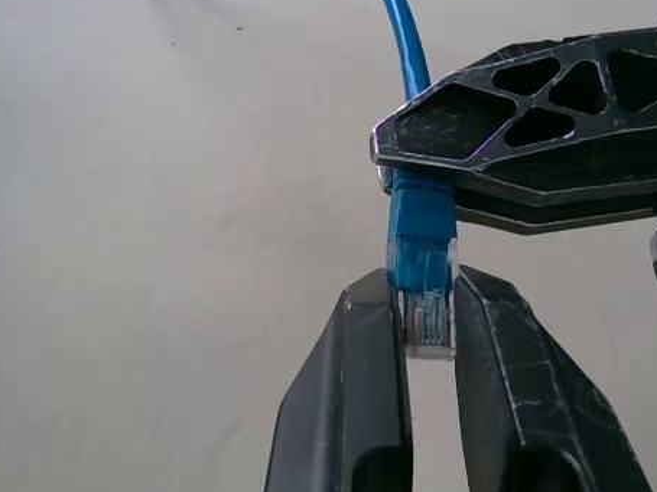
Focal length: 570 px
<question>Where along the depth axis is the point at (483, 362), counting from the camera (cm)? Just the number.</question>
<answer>7.1</answer>
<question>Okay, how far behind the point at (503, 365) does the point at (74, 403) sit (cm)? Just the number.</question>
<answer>6.5</answer>
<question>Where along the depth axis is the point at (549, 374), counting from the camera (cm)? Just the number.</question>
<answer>6.6</answer>
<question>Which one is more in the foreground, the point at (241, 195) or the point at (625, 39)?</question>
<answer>point at (625, 39)</answer>
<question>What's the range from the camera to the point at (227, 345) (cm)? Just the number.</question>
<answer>14.7</answer>
